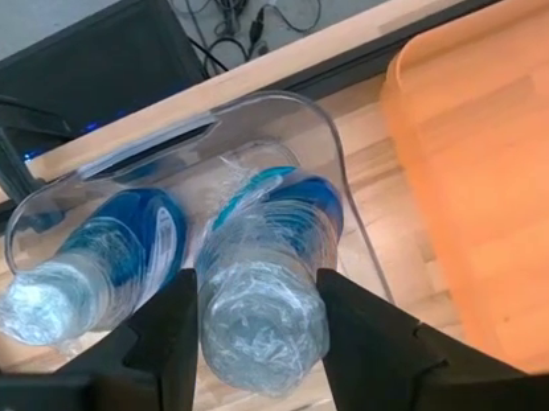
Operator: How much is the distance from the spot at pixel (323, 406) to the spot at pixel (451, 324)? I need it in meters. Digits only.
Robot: 0.108
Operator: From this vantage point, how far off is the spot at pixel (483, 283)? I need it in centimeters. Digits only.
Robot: 31.1
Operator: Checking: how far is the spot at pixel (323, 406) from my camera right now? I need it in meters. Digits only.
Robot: 0.315
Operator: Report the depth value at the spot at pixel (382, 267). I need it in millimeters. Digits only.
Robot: 309
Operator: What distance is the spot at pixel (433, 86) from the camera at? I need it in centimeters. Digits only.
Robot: 29.7
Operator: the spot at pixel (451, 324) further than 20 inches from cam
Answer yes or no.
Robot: No.
